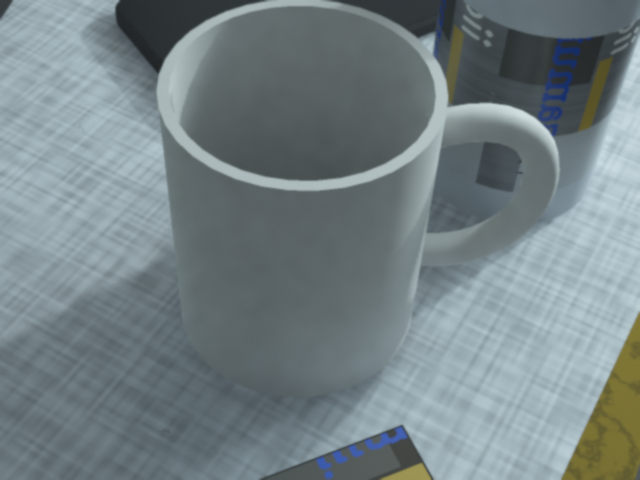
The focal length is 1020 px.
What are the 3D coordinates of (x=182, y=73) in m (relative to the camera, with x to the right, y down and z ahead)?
(-0.035, -0.043, 0.262)

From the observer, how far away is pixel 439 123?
9.62 inches

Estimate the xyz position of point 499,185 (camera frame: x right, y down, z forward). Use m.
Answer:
(0.058, -0.018, 0.328)

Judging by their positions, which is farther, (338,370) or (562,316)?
(562,316)

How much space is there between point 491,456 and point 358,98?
0.353 feet

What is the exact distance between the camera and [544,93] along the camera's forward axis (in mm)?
297

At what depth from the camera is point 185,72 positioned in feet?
0.866

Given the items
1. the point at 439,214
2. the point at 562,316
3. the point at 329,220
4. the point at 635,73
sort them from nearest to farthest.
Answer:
the point at 329,220 < the point at 562,316 < the point at 439,214 < the point at 635,73

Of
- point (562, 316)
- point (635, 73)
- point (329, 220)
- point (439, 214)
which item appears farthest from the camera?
point (635, 73)

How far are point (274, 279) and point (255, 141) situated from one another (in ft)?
0.221

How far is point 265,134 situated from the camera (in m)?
0.306

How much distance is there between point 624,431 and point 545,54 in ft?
0.360

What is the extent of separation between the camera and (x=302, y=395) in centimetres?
29.2

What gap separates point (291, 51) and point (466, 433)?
0.388 ft

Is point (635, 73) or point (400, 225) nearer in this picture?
point (400, 225)

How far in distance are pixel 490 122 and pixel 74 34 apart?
0.663 feet

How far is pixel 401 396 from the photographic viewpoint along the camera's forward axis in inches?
11.59

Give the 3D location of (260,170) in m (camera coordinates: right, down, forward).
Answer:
(-0.019, -0.022, 0.317)

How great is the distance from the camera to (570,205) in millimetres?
343

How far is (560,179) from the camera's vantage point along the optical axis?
1.074 ft

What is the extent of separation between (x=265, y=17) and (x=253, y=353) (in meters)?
0.091

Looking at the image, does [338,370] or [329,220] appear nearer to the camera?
[329,220]

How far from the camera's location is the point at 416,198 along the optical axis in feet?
0.823
